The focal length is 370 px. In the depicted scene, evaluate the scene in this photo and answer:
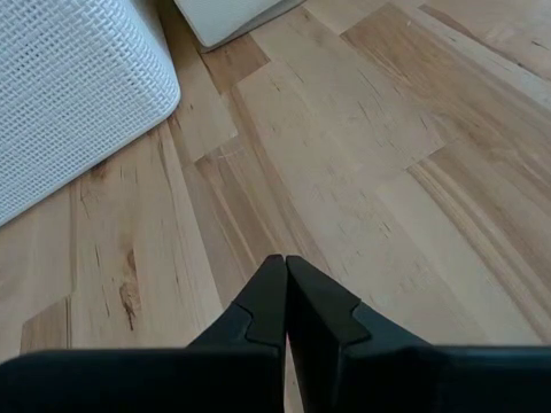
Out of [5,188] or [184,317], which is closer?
[184,317]

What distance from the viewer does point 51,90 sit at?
223 mm

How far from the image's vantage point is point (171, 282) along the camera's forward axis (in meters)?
0.187

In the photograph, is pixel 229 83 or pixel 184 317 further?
pixel 229 83

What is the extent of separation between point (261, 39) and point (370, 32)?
0.274 feet

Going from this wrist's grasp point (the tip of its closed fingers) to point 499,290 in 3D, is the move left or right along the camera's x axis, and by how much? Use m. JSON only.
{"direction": "right", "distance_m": 0.074}

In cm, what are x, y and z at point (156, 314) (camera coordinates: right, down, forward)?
(-5.9, 5.4, 18.0)

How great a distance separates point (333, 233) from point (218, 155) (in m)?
0.094

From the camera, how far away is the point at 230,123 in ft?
0.777

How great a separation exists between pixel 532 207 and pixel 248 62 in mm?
197

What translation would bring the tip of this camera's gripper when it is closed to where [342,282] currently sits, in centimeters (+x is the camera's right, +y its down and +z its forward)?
(2.5, 1.2, 4.4)

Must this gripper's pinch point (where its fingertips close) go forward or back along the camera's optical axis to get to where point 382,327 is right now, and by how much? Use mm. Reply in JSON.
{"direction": "back", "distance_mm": 44}

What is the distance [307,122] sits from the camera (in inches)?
8.29

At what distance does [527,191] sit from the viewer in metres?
0.147

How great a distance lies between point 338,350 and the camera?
61 mm

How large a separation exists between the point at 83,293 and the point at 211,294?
8.9 cm

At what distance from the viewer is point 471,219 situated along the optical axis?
5.85 inches

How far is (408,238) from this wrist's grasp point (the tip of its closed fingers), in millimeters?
68

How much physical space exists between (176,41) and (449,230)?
0.943ft

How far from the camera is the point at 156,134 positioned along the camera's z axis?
26.4cm

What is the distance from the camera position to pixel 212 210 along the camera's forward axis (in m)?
0.203

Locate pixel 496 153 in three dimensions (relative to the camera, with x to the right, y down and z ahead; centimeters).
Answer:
(9.0, -2.2, 15.9)

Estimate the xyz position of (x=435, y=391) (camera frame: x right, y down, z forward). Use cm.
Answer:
(1.5, 1.8, 3.6)

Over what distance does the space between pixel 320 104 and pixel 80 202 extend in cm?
17.9

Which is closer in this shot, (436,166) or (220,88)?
(436,166)
